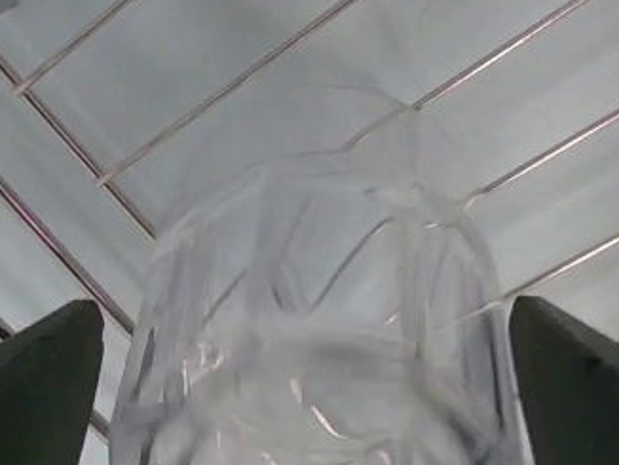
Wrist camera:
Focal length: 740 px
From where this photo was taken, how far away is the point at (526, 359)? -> 5.3 in
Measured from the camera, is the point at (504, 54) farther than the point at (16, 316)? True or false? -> false
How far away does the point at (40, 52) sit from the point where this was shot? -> 7.6 in
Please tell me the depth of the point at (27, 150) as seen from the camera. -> 8.2 in
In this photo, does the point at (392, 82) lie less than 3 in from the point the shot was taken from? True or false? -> false
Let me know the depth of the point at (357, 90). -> 7.7 in
